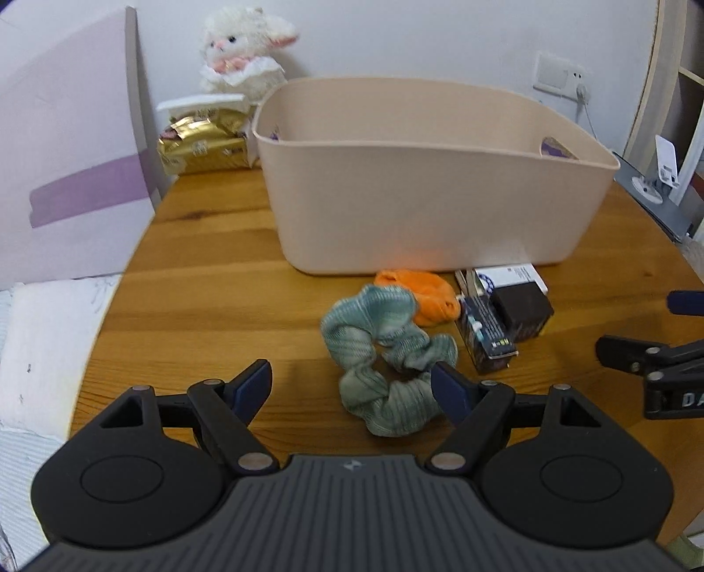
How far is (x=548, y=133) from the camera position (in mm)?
292

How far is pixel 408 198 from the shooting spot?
196 mm

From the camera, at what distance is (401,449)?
0.173 m

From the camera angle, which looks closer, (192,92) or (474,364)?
(474,364)

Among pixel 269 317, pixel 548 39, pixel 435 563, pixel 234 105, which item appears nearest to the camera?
pixel 435 563

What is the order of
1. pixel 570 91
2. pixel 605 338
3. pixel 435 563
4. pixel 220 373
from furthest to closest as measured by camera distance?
1. pixel 570 91
2. pixel 220 373
3. pixel 605 338
4. pixel 435 563

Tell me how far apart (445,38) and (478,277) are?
512 millimetres

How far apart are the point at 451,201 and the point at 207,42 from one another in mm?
447

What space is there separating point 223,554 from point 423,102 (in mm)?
398

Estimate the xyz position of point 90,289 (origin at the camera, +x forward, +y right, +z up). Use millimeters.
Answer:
(573, -598, -5)

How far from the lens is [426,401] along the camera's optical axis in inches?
6.68

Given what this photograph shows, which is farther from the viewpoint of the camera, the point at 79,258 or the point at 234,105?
the point at 79,258

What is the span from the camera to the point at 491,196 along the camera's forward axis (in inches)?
7.72

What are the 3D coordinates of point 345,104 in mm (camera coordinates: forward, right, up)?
(323, -10, 200)

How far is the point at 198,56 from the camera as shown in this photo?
0.435 meters

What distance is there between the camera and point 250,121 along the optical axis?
375mm

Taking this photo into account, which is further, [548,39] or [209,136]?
[548,39]

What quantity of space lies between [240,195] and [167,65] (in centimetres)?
38.2

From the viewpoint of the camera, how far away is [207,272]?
268 millimetres

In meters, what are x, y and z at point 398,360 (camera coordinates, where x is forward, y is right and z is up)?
(0.190, 0.026, -0.043)

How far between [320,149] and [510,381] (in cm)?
19.0

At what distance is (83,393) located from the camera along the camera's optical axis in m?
0.181

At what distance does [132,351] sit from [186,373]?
0.057 meters
